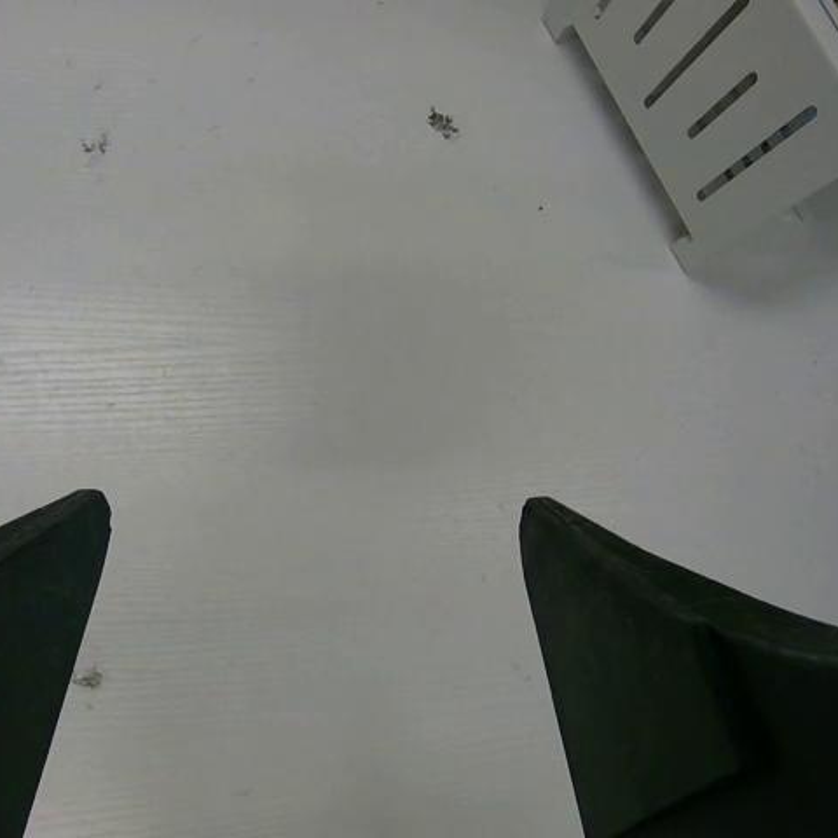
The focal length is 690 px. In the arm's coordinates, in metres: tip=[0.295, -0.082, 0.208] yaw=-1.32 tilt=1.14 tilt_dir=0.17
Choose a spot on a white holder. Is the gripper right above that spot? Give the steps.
White holder: at (758, 112)
Going straight down, the gripper lands at: (250, 560)
Offset right in the image ≈ 0.233 m
Offset up in the image ≈ 0.214 m
Image right, in the arm's axes = (cos(yaw), sin(yaw)) = (cos(-1.32), sin(-1.32)) = (0.248, -0.969)
Image up, in the arm's axes = (-sin(yaw), cos(yaw)) = (0.969, 0.248)
Move = offset right × image right + offset up × image up = 0.233 × (0.248, -0.969) + 0.214 × (0.969, 0.248) = (0.265, -0.173) m
Goal = tip + move = (0.295, -0.082) + (0.265, -0.173) = (0.560, -0.255) m
Distance to move = √(0.265² + (-0.173)²) = 0.316 m
Lined up (within 0.02 m)? 0.316 ≥ 0.02, so no
